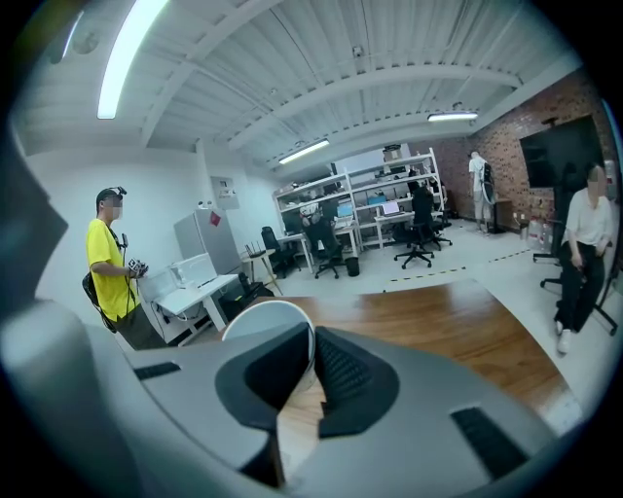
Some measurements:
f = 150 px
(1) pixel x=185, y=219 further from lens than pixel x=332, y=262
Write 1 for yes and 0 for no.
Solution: 0
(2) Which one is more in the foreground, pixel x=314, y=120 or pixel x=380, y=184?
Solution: pixel x=314, y=120
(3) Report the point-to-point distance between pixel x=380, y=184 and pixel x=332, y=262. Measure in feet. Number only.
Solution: 6.4
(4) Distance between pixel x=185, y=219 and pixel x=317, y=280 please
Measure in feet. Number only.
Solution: 6.9
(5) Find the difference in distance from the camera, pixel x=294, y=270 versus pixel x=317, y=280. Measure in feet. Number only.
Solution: 2.5
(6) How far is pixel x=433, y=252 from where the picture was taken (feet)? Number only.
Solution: 7.1
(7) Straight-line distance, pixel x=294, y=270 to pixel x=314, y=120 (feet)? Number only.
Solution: 10.4
